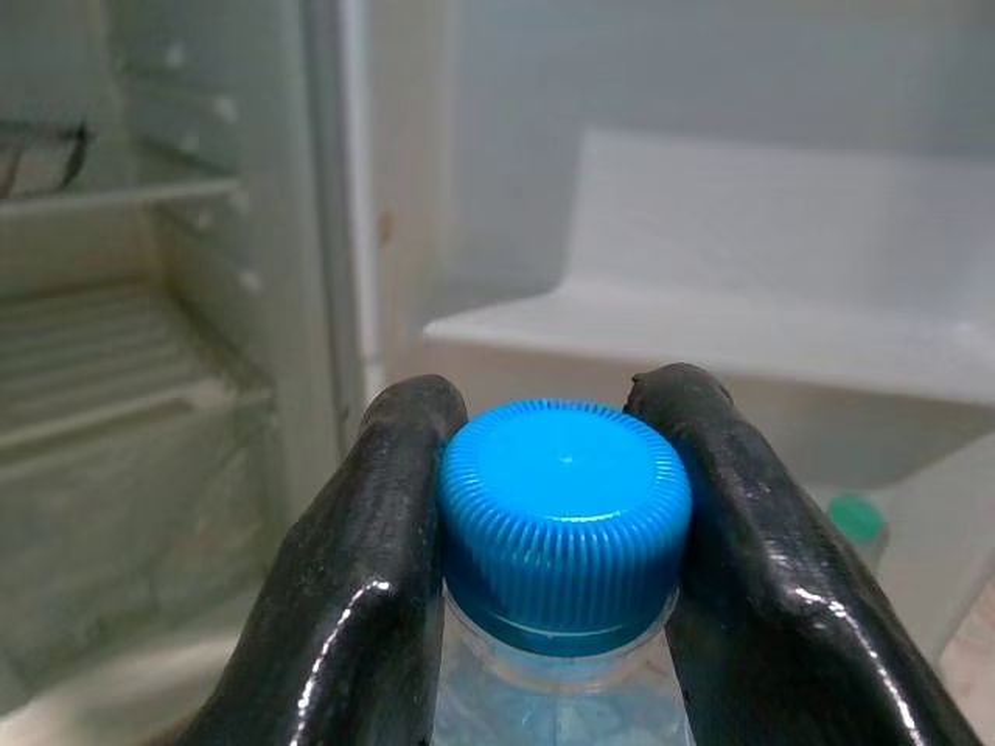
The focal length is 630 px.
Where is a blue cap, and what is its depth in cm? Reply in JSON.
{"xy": [565, 498], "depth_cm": 6.8}
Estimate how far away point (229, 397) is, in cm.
52.1
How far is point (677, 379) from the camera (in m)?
0.09
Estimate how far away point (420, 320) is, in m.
0.34
